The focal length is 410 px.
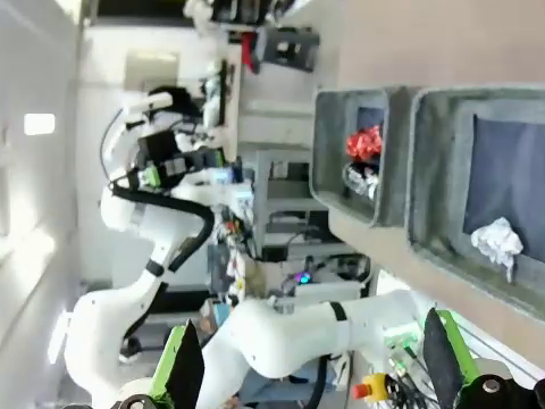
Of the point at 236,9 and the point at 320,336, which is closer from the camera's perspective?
the point at 320,336

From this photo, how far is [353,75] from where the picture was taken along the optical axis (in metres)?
0.850

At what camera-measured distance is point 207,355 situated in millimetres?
793

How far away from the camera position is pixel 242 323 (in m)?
0.777

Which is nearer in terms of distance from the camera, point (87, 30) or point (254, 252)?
point (254, 252)

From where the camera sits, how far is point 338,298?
105.25 inches

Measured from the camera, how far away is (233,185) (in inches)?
89.10

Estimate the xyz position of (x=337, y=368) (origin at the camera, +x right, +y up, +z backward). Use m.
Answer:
(0.470, -1.205, -2.867)

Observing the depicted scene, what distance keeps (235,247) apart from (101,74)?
15.086ft

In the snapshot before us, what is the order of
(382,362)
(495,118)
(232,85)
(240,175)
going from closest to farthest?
(495,118) → (382,362) → (232,85) → (240,175)

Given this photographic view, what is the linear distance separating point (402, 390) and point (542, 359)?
53.7cm

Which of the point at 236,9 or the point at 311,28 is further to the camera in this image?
the point at 236,9

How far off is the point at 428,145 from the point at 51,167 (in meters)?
4.833

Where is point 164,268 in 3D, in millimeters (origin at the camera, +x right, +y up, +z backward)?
(-215, -125, -796)

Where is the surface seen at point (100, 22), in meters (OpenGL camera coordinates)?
(-2.657, 2.785, -5.579)

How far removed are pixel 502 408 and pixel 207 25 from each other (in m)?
5.922

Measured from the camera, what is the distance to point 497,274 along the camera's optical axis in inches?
17.80

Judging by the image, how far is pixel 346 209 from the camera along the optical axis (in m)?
0.739

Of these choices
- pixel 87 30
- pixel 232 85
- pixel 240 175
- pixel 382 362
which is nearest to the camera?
pixel 382 362

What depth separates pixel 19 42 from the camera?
314.4 cm

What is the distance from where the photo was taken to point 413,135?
1.693 feet

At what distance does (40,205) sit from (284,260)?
307.6 centimetres

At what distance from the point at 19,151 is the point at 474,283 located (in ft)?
13.004
